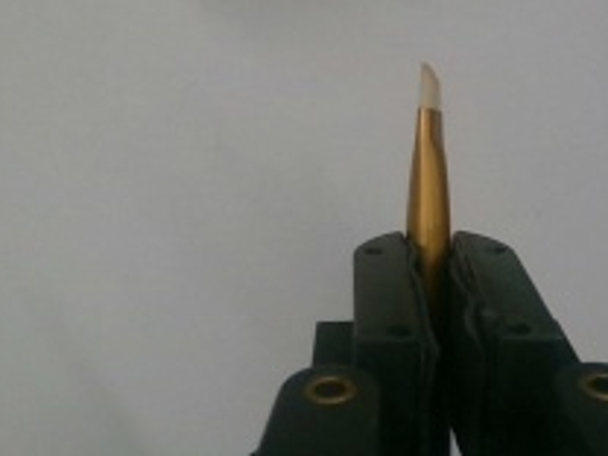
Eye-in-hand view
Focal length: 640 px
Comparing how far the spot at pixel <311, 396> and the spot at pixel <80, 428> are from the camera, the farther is the spot at pixel <80, 428>.
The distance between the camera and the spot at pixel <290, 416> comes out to 6.7 cm.
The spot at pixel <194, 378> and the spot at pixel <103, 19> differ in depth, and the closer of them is the spot at pixel <194, 378>.
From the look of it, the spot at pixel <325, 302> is 22.1 cm from the camera.
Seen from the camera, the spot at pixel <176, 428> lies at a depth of 19.7 cm.
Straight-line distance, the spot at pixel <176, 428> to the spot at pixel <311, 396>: 13.9 cm.
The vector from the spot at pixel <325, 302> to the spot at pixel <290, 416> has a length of 15.4 cm.
